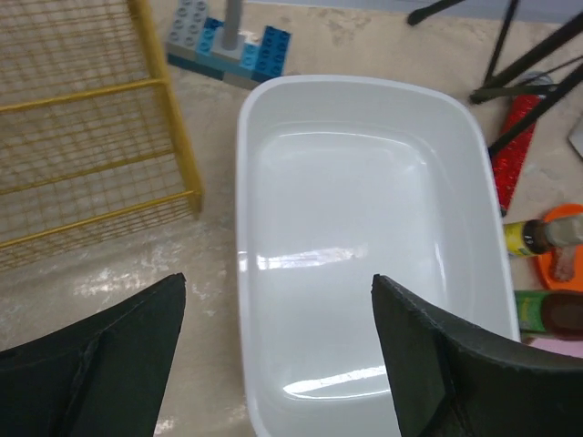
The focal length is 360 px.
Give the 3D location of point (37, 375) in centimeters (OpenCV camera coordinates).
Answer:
(-4.6, 2.7, 6.2)

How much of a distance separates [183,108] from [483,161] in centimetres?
33.8

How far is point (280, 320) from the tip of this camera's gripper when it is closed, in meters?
0.241

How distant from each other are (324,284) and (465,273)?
16.3 cm

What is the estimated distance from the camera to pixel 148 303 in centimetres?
10.9

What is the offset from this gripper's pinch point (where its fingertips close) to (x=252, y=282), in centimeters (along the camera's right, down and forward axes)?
(-3.8, 3.9, 22.1)

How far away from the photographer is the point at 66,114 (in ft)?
1.203

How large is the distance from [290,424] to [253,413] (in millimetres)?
64

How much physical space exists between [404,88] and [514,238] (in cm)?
19.5

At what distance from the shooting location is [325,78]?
0.359m

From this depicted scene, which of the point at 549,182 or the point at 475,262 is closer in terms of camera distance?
the point at 475,262

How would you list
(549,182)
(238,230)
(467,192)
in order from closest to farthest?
(238,230) < (467,192) < (549,182)

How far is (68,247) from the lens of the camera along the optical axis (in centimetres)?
33.9

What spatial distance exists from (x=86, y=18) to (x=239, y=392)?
0.412 metres

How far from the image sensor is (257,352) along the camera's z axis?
1.131 feet

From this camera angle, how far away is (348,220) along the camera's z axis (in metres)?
0.418

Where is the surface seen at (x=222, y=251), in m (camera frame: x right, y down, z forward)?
(-0.079, 0.032, 0.378)

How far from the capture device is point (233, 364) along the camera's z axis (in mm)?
357

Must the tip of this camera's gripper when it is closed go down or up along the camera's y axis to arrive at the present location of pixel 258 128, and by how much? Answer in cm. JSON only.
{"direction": "up", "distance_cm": 12.0}

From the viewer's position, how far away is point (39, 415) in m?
0.062

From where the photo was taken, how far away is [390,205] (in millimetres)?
437

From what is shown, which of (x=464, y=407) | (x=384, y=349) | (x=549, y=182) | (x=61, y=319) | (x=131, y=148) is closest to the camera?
(x=464, y=407)

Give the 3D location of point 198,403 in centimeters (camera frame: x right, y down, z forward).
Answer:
(-9.6, 17.7, 34.1)

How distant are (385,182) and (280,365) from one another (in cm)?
24.7

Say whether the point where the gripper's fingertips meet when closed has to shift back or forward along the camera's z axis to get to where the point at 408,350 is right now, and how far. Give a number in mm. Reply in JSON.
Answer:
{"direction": "back", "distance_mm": 48}

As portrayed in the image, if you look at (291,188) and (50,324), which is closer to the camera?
(50,324)

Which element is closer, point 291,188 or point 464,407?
point 464,407
